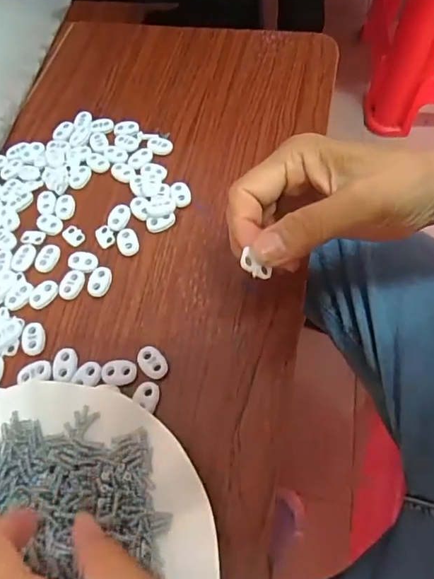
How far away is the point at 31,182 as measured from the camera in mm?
390

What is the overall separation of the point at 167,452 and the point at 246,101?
301mm

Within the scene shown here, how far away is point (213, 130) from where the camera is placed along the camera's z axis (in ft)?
1.338

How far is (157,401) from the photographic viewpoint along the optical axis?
31.0cm

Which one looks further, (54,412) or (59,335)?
(59,335)

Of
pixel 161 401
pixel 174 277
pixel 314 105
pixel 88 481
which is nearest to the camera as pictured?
pixel 88 481

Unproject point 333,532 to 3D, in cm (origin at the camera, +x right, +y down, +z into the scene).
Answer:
(16.0, 33.0, 72.9)

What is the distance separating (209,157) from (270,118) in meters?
0.068

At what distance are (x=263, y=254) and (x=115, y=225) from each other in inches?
6.33

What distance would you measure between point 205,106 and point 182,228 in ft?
0.436

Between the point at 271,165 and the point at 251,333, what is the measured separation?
0.120 m

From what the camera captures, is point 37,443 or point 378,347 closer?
point 37,443

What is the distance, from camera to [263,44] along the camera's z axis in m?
0.442

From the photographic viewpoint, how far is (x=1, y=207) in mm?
379

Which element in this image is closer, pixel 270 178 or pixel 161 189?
pixel 270 178

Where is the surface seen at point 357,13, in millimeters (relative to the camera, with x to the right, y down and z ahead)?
(363, -714, 1166)

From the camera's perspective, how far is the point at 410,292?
43.2 centimetres

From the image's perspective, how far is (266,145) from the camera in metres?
0.396

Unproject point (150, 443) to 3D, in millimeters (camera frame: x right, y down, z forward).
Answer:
(-38, 84, 284)

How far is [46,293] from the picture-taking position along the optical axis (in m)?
0.345

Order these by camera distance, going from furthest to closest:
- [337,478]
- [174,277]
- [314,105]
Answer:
[337,478] → [314,105] → [174,277]

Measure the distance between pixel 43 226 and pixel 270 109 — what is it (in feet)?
0.721

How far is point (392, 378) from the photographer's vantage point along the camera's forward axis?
1.404ft
